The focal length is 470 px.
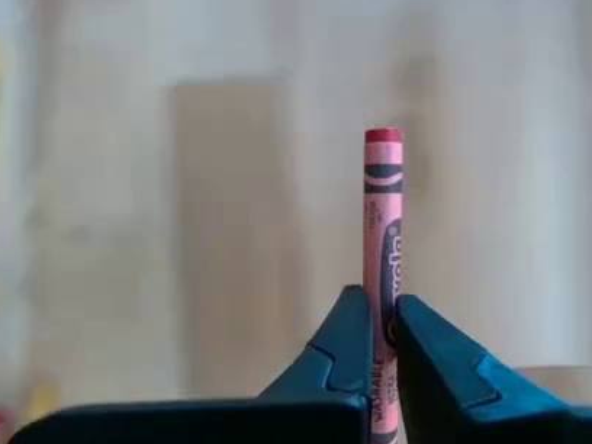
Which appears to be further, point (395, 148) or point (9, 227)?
point (9, 227)

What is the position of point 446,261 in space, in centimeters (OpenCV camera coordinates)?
(5.0, 1.3, 15.3)

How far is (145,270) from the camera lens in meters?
0.165

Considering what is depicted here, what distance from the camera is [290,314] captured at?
159 mm

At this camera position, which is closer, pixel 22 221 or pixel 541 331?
pixel 541 331

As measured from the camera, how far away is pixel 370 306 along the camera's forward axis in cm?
9.5

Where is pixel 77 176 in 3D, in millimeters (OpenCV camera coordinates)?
(-73, -15, 168)

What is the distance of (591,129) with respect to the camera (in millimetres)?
148

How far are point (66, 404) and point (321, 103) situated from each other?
13.4 centimetres

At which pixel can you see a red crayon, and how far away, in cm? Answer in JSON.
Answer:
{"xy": [383, 245], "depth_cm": 9.7}

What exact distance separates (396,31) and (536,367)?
122 mm

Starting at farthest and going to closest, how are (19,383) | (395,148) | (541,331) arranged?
(19,383)
(541,331)
(395,148)

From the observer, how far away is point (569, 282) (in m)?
0.148

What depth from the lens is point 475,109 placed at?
153 millimetres

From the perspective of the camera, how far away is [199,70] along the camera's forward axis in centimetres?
16.4

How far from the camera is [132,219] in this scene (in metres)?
0.166

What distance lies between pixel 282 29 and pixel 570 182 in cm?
11.0

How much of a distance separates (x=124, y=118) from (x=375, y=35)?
8.9 centimetres
